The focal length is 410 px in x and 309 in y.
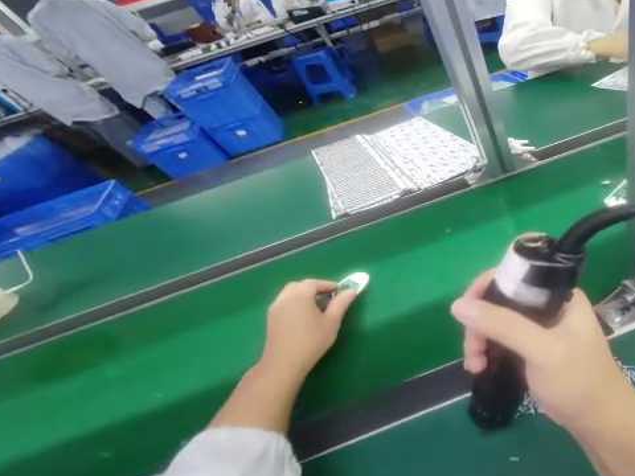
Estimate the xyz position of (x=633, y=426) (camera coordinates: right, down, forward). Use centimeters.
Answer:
(14.7, 12.2, 16.7)

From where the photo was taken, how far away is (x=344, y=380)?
46.9 cm

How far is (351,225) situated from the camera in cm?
65.3

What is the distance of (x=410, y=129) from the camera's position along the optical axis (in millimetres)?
833

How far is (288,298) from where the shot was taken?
47.5cm

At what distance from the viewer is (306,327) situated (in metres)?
0.440

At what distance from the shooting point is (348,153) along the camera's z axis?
847mm

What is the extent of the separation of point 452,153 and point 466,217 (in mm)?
202

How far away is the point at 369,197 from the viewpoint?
671mm

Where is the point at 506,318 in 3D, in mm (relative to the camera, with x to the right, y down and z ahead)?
(91, 54, 189)

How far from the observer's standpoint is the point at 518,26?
72.3cm

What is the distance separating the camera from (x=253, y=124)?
3450 mm

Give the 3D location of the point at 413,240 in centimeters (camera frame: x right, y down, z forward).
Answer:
(13.2, 0.6, 56.8)
